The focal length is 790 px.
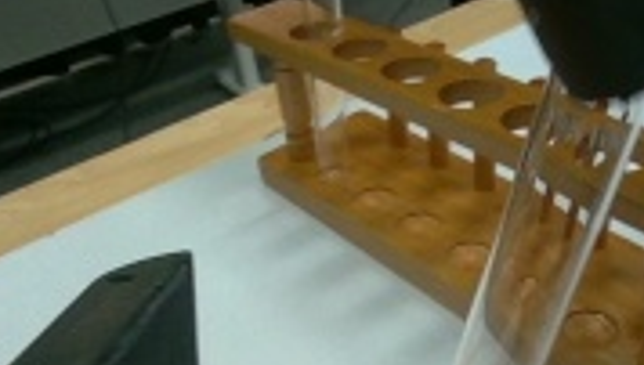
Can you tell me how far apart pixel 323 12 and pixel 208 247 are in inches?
4.67

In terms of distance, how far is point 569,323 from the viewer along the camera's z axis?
0.878 feet

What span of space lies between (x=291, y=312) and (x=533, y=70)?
23.6cm

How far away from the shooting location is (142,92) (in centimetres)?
207.7

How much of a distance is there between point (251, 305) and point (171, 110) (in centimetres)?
169.9

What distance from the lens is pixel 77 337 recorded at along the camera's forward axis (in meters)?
0.080

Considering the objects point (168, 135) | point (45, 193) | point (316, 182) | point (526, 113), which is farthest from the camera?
point (168, 135)

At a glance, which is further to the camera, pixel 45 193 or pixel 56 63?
pixel 56 63

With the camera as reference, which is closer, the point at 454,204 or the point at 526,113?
the point at 526,113

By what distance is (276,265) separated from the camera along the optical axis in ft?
1.135

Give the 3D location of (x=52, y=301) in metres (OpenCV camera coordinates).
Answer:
(-0.117, 0.053, 0.349)

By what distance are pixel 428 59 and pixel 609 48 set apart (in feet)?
0.680

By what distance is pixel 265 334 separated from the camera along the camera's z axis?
0.309 metres

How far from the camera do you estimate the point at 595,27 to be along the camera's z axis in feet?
0.306

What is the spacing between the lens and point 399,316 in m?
0.306

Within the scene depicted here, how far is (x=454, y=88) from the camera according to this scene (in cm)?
27.8

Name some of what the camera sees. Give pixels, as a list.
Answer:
- empty glass tube [522, 280]

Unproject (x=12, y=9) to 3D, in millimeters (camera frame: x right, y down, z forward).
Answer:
(-604, -335, 1650)
